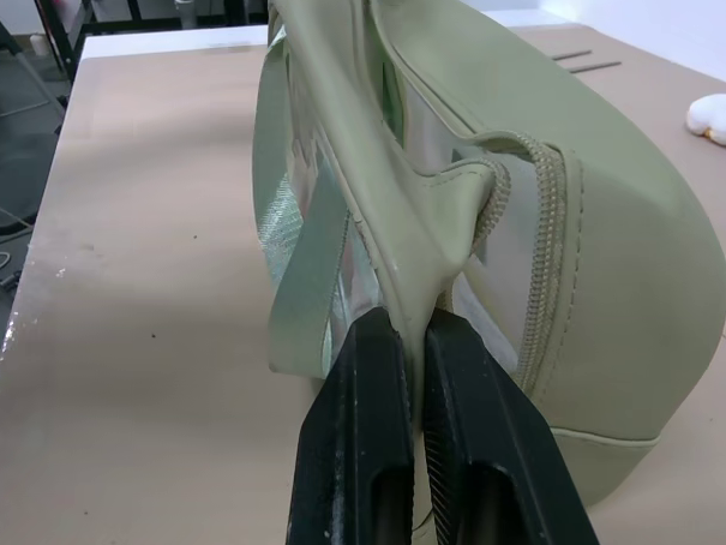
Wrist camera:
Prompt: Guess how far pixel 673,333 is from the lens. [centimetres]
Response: 11.4 centimetres

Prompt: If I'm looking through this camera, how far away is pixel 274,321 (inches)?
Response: 7.3 inches

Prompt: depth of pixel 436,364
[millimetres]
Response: 72 millimetres

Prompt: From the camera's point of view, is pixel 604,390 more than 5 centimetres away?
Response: Yes

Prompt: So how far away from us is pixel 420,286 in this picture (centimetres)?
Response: 8.3 centimetres

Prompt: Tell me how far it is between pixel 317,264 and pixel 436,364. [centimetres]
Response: 9.0 centimetres

